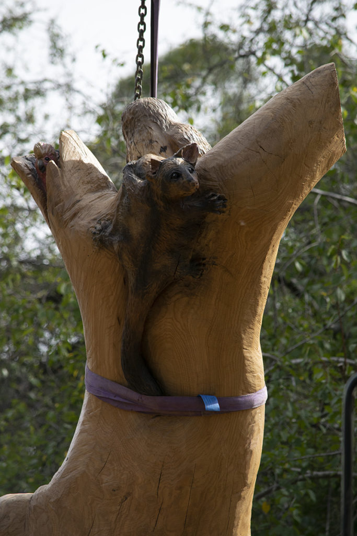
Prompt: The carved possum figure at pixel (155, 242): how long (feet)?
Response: 2.2

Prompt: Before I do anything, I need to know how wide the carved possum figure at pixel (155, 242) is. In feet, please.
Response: 1.0

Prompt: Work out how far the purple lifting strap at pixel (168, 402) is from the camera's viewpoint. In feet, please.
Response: 8.4

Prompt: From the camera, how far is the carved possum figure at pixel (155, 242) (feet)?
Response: 8.0

